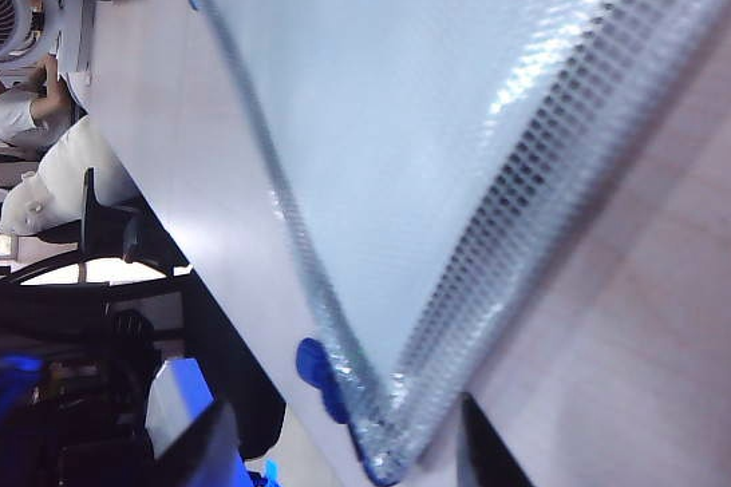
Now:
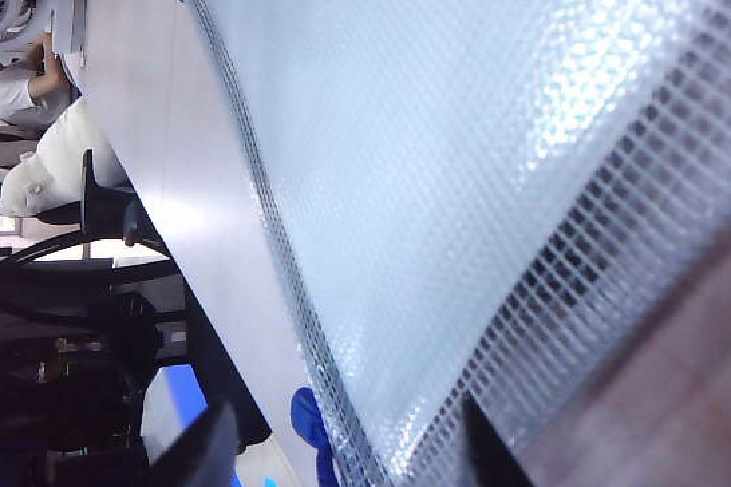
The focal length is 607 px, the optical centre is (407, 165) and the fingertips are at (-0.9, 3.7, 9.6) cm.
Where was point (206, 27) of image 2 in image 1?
[220, 32]
